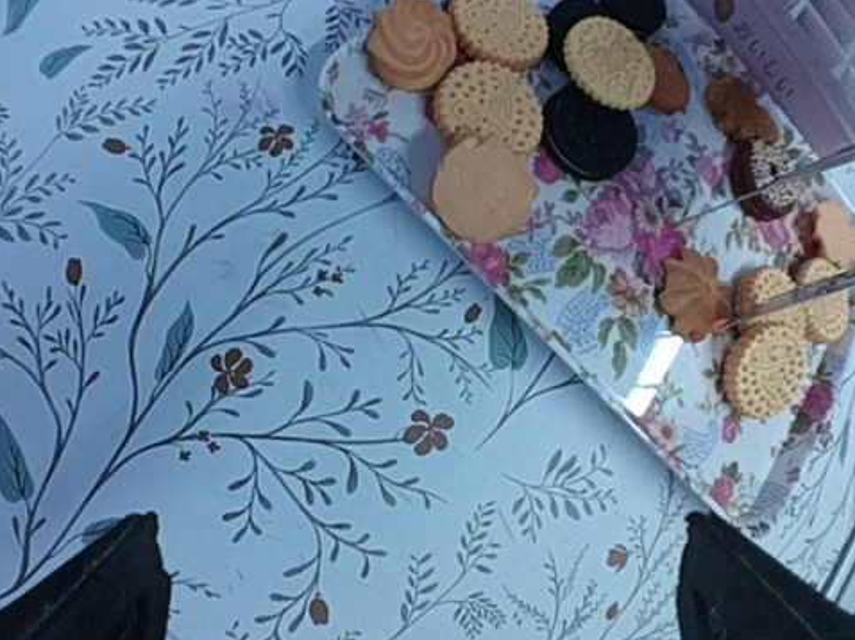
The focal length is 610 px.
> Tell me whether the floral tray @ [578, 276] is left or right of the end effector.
right
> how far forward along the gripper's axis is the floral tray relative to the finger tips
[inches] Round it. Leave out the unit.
6
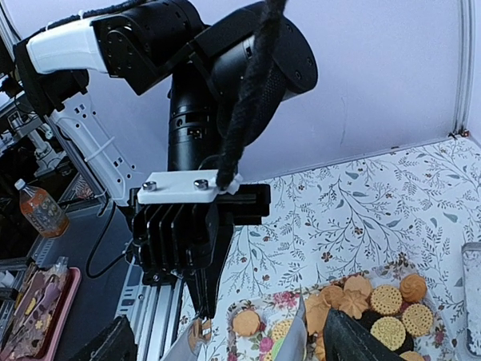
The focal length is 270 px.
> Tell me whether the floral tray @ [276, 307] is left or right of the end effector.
right
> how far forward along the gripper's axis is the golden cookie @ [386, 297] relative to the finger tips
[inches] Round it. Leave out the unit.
6
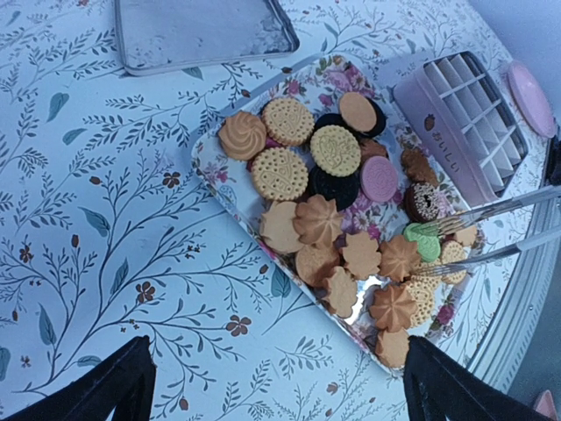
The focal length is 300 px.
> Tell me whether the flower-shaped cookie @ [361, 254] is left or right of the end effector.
right
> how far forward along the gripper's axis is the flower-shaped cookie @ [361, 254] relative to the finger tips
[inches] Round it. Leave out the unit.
6
